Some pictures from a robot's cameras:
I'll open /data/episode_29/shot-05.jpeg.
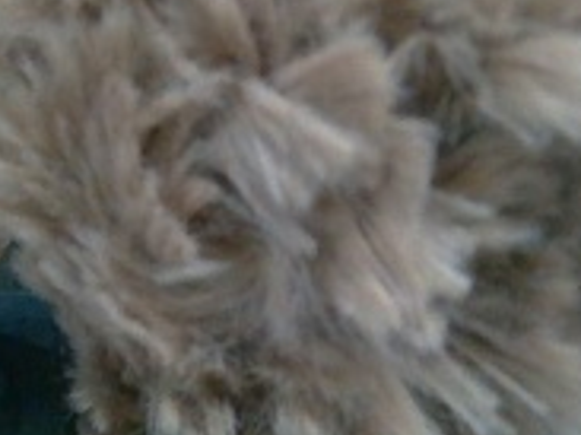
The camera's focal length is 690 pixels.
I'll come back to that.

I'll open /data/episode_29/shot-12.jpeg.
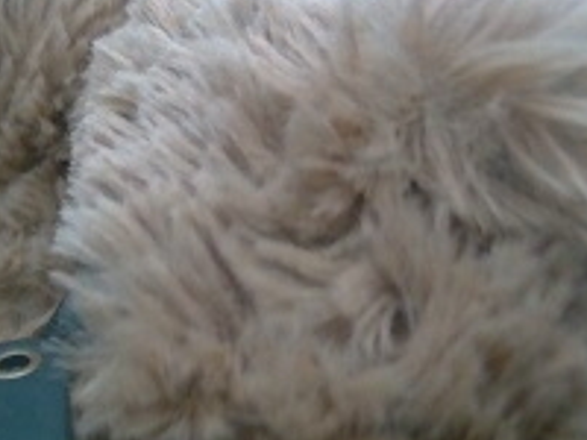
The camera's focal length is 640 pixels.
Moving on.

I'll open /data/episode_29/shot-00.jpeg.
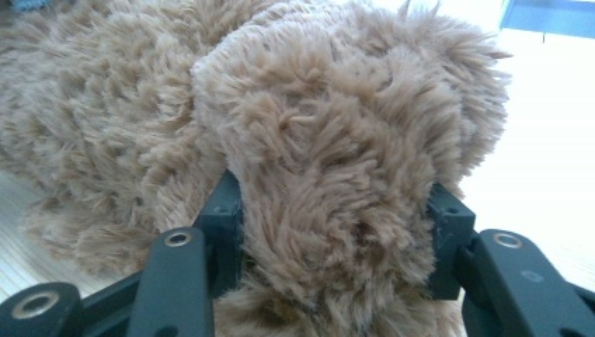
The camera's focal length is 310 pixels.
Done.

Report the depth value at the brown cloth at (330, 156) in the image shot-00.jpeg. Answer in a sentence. The brown cloth at (330, 156) in the image shot-00.jpeg is at a depth of 7.7 centimetres.
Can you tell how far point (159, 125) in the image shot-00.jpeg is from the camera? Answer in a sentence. As far as I can tell, point (159, 125) in the image shot-00.jpeg is 10.8 centimetres from the camera.
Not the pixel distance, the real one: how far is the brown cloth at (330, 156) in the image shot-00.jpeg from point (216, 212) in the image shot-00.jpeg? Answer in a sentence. The distance of the brown cloth at (330, 156) in the image shot-00.jpeg from point (216, 212) in the image shot-00.jpeg is about 3.1 centimetres.
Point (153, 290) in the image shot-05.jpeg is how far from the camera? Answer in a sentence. Point (153, 290) in the image shot-05.jpeg sits 6.4 centimetres from the camera.
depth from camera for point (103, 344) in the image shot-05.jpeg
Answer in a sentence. Point (103, 344) in the image shot-05.jpeg has a depth from the camera of 6.7 centimetres.
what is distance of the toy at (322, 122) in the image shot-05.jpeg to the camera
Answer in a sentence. The estimated depth of the toy at (322, 122) in the image shot-05.jpeg from the camera is 6.0 centimetres.
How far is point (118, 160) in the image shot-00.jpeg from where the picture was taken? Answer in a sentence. The camera is separated from point (118, 160) in the image shot-00.jpeg by 11.5 centimetres.
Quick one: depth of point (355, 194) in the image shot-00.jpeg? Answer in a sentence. From the lens, point (355, 194) in the image shot-00.jpeg is about 7.5 centimetres away.
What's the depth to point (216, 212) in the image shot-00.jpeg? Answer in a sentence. The distance between the camera and point (216, 212) in the image shot-00.jpeg comes out to 7.3 centimetres.
